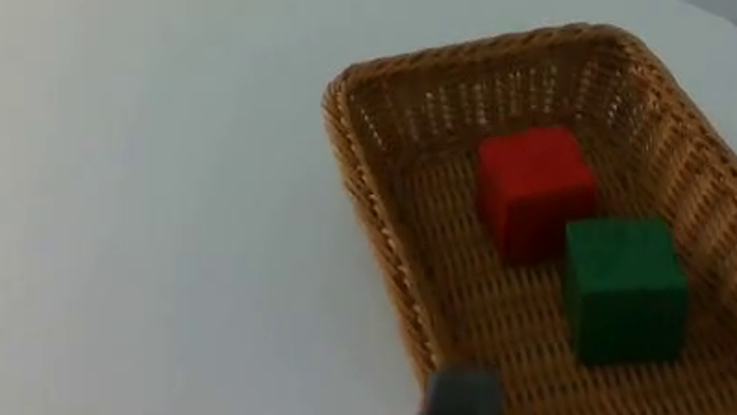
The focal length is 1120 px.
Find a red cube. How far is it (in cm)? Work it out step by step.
Location: (539, 188)
Opposite edges: (525, 132), (549, 258)
Span in pixels = sqrt((549 - 525)^2 + (258 - 132)^2) = 128 px
Actual span ≈ 6.7 cm
Depth = focal length * actual span / span in pixels = 1120 * 6.7 / 128 = 58.6 cm
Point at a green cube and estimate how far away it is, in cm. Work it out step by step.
Location: (624, 289)
Opposite edges: (625, 221), (625, 362)
Span in pixels = 362 - 221 = 141 px
Actual span ≈ 6.7 cm
Depth = focal length * actual span / span in pixels = 1120 * 6.7 / 141 = 53.2 cm
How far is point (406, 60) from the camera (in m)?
0.645
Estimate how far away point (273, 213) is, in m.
0.649
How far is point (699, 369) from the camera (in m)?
0.540
